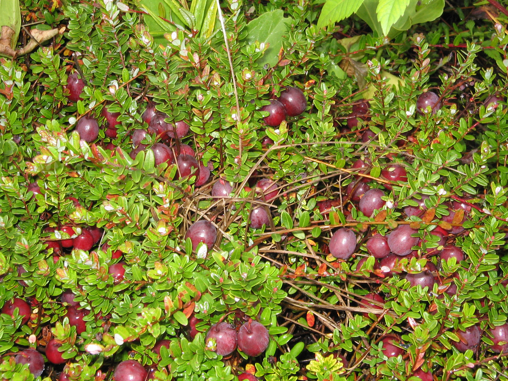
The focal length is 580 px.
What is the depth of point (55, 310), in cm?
28.1
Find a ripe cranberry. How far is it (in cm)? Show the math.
Pixel: (221, 338)
Endpoints: (218, 323), (226, 355)
Size in the image = √((226 - 218)² + (355 - 323)²) = 33 px
Actual size ≈ 1.4 cm
Depth = focal length · actual size / size in the image = 580 · 1.4 / 33 = 24.6 cm
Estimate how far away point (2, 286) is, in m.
0.271
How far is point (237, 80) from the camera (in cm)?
30.1
